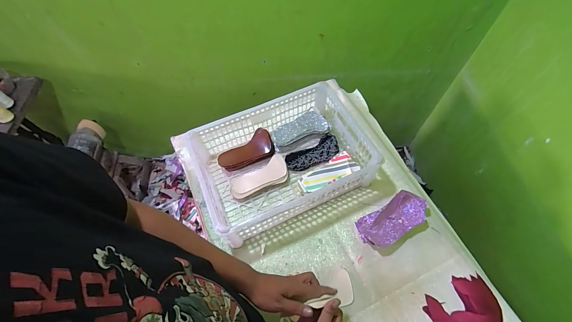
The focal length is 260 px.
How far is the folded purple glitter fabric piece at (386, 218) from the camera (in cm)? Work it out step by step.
Edges: (362, 240), (424, 199)
Physical size ≈ 19.7 cm
Size in pixels = √((424 - 362)² + (240 - 199)²) = 74 px
Depth = focal length · physical size / size in pixels = 260 · 19.7 / 74 = 69.2 cm
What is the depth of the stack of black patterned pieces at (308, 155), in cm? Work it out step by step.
Edges: (288, 168), (338, 142)
Physical size ≈ 17.4 cm
Size in pixels = √((338 - 288)² + (168 - 142)²) = 56 px
Depth = focal length · physical size / size in pixels = 260 · 17.4 / 56 = 80.8 cm
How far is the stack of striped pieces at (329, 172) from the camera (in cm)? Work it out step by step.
Edges: (299, 187), (354, 161)
Physical size ≈ 17.5 cm
Size in pixels = √((354 - 299)² + (187 - 161)²) = 61 px
Depth = focal length · physical size / size in pixels = 260 · 17.5 / 61 = 74.6 cm
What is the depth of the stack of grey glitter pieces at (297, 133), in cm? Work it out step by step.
Edges: (275, 149), (326, 120)
Physical size ≈ 18.7 cm
Size in pixels = √((326 - 275)² + (149 - 120)²) = 59 px
Depth = focal length · physical size / size in pixels = 260 · 18.7 / 59 = 82.4 cm
